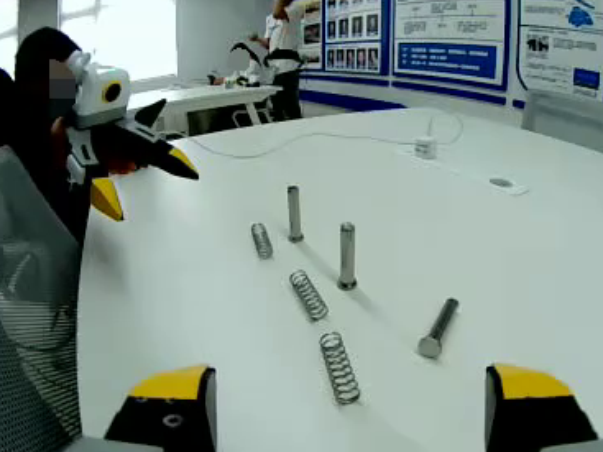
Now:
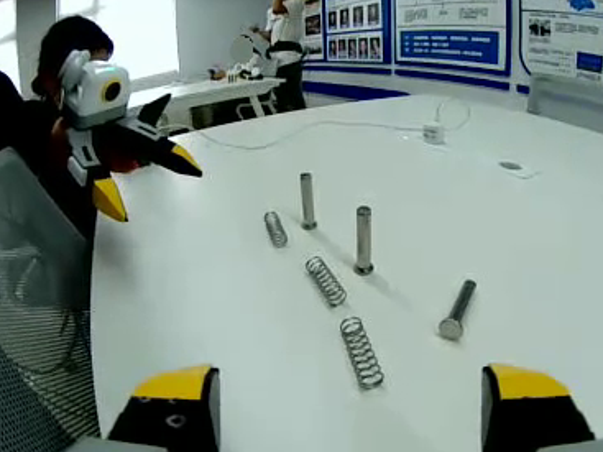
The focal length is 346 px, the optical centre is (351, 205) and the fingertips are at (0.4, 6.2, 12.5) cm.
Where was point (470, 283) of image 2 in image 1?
[452, 301]
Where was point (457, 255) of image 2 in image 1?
[441, 272]
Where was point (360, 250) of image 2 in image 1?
[344, 265]
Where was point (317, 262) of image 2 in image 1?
[301, 275]
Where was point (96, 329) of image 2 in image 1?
[80, 331]
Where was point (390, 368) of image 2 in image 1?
[368, 385]
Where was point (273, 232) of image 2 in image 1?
[259, 243]
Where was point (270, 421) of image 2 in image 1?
[252, 429]
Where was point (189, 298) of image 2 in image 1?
[177, 303]
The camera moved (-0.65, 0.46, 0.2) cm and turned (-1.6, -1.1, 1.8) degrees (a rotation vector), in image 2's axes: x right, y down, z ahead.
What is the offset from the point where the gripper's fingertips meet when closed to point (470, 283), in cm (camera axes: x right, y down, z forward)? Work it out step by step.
Same point in image 1: (452, 301)
Lens distortion: small
Without the rotation = (452, 301) rotated by (1.6, 1.1, -1.8) degrees = (461, 288)
Parallax in x = 461 - 470 = -9 px, too small to triangulate
Depth by eye ≈ 24.9 cm
Right of the camera ≈ 9.1 cm
Down from the camera ≈ 6.0 cm
Offset = (right, down, depth) - fingertips = (9.1, 6.0, 24.9) - (0.4, 6.2, 12.5) = (8.7, -0.2, 12.4) cm
If I closed now, would that point be between the fingertips? no
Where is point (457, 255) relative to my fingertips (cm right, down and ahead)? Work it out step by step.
Same point in image 1: (441, 272)
Lens distortion: small
Without the rotation = (441, 272) rotated by (1.6, 1.1, -1.8) degrees = (450, 259)
Parallax in x = 450 - 457 = -7 px, too small to triangulate
Depth by eye ≈ 30.7 cm
Right of the camera ≈ 9.8 cm
Down from the camera ≈ 4.7 cm
Offset = (right, down, depth) - fingertips = (9.8, 4.7, 30.7) - (0.4, 6.2, 12.5) = (9.4, -1.5, 18.2) cm
If I closed now, would that point be between the fingertips? no
